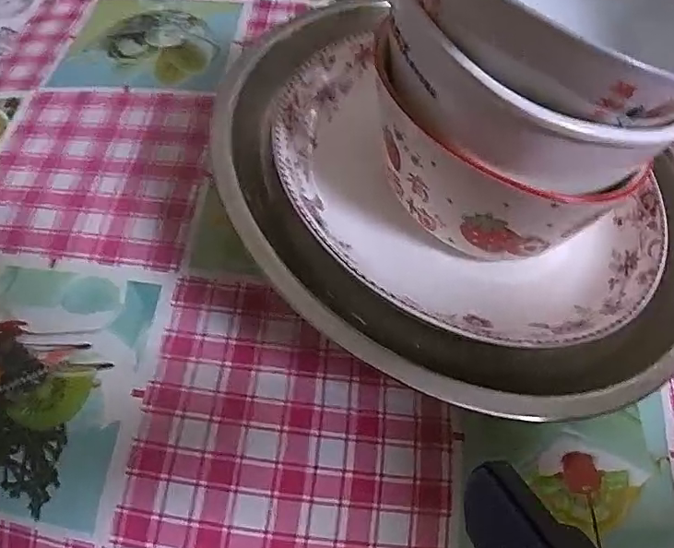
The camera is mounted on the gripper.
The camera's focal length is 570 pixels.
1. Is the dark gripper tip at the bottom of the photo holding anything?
No, the visible dark tip doesn't appear to be holding anything.
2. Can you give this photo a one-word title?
Dishware
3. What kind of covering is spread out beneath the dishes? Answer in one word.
Tablecloth
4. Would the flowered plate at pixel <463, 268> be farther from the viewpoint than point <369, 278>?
Yes
